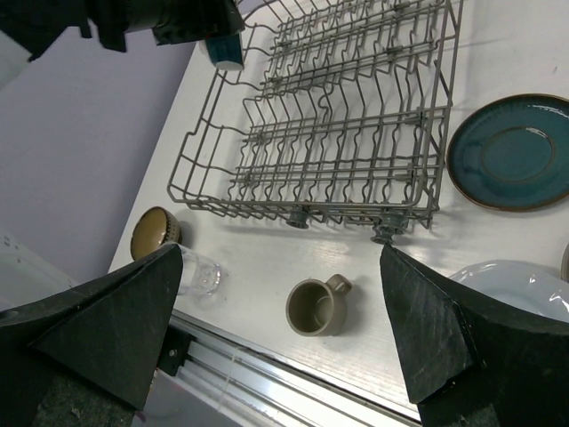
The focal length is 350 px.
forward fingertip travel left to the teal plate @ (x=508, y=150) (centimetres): 22.3
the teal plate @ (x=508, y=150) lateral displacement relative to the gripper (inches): 9.8 to the right
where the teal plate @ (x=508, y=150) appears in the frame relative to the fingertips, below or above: above
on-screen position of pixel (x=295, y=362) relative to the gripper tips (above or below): below
